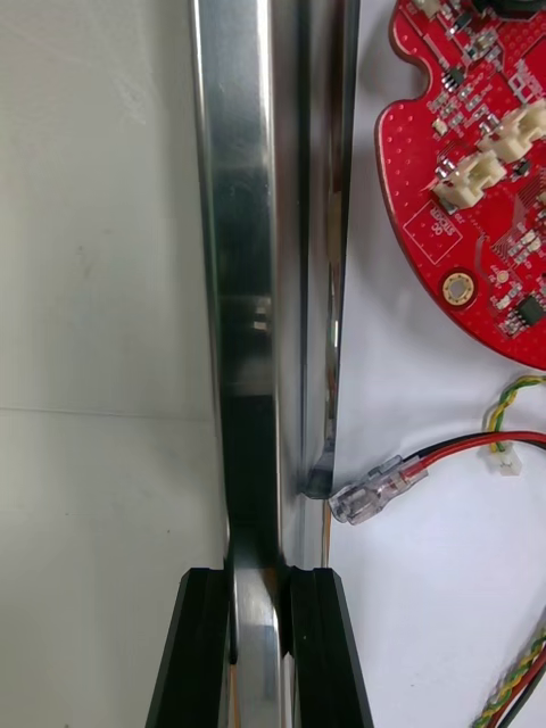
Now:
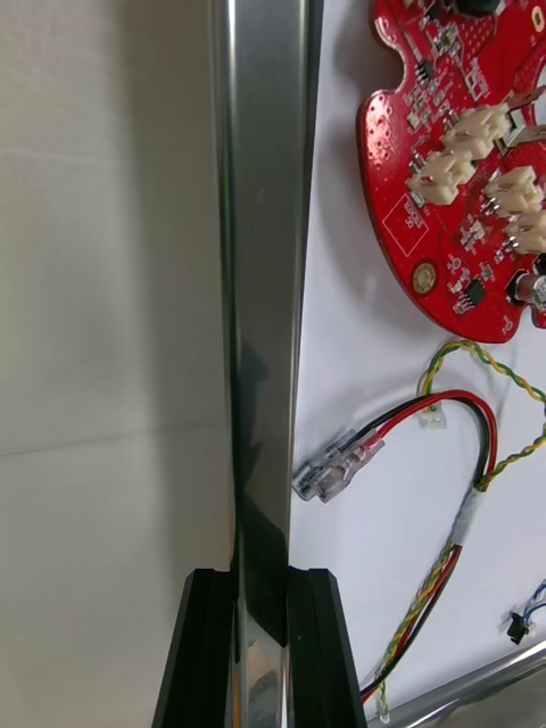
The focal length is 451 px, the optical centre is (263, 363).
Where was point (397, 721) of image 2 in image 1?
out of view
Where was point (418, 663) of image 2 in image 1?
out of view
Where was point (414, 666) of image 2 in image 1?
out of view
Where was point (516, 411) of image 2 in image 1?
out of view
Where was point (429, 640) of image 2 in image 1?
out of view
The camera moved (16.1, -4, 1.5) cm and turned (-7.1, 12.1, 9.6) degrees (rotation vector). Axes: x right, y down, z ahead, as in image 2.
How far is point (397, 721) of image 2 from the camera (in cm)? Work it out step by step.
Match in image 1: out of view, so can't triangulate
Estimated depth ≈ 26.8 cm
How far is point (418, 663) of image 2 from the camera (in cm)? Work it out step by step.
Match in image 1: out of view, so can't triangulate
Estimated depth ≈ 26.2 cm
